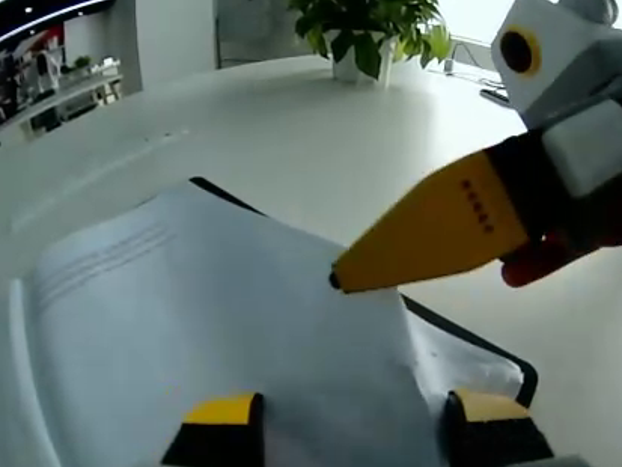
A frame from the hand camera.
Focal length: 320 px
From where this photo was taken, how far away is pixel column 170, row 6 in cm? Just the number.
Answer:
193.2
From where this photo was taken, how far away is pixel column 354, row 116 in cm? Just the number.
Answer:
44.0
From where this photo was taken, how far away is pixel column 189, row 11 in cm? Just the number.
Answer:
207.5
From where this photo was taken, how far away is pixel column 140, row 339 in cm? Just the number.
Answer:
14.0
From where this photo was taken, how far away is pixel column 265, row 464 in cm? Just the number.
Answer:
9.4
From where this photo was taken, how far away is pixel column 173, row 293 in cm? Just the number.
Answer:
16.8
